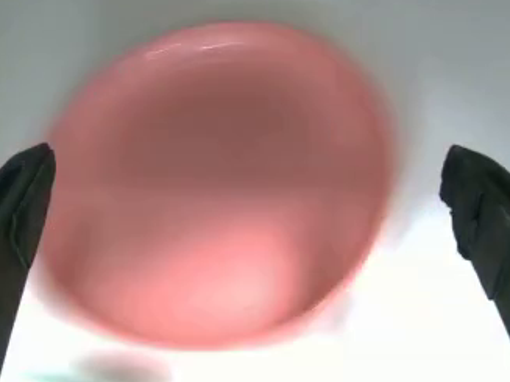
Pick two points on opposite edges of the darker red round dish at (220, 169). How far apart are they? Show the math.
Real size ≈ 14.4 cm
Endpoints: (210, 349), (229, 22)
Size in the image = √((229 - 210)² + (349 - 22)²) = 328 px
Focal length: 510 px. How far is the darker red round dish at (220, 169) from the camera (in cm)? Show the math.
Depth = focal length × real size / size in the image = 510 × 14.4 / 328 = 22.4 cm
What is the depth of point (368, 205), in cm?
19.1
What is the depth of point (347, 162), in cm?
20.2
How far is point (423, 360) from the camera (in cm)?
17.4
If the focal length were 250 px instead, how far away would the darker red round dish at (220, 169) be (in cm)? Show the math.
Depth = focal length × real size / size in the image = 250 × 14.4 / 328 = 11.0 cm
